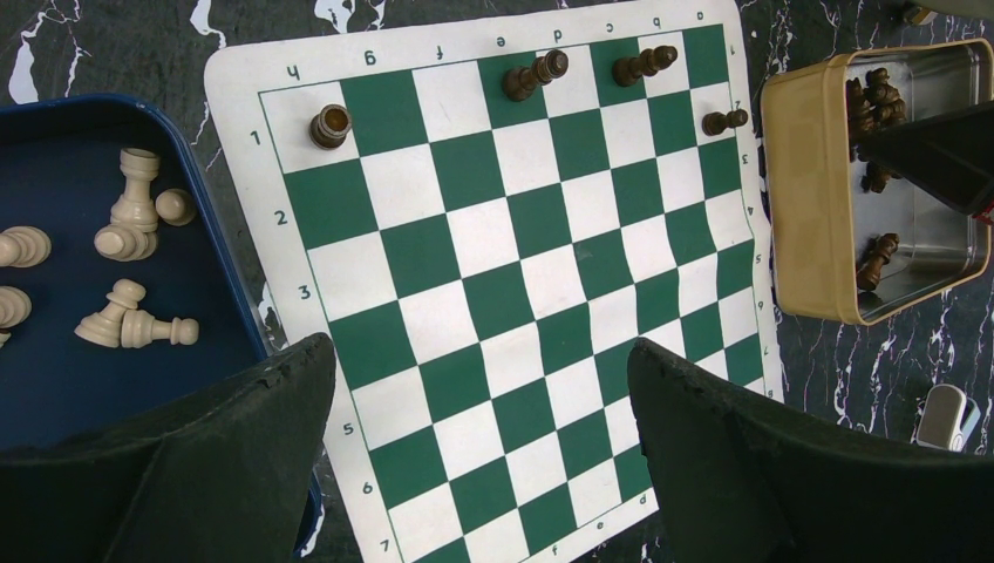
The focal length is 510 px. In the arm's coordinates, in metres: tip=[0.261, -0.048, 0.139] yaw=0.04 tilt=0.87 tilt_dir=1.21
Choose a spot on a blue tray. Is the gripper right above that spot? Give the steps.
Blue tray: pixel (70, 386)
Going straight down, the gripper lands at: (379, 298)
Error right in the image ≈ -0.131 m
Error up in the image ≈ -0.031 m
Image right, in the arm's axes = (cos(yaw), sin(yaw)) = (cos(0.04), sin(0.04)) = (0.999, 0.040)
Image up, in the arm's axes = (-sin(yaw), cos(yaw)) = (-0.040, 0.999)
Move = error right × image right + error up × image up = -0.131 × (0.999, 0.040) + (-0.031) × (-0.040, 0.999) = (-0.130, -0.036) m
Target = tip + move = (0.261, -0.048) + (-0.130, -0.036) = (0.131, -0.084) m
Length of the move = √((-0.130)² + (-0.036)²) = 0.135 m
Lined up (within 0.02 m)? 0.135 ≥ 0.02, so no
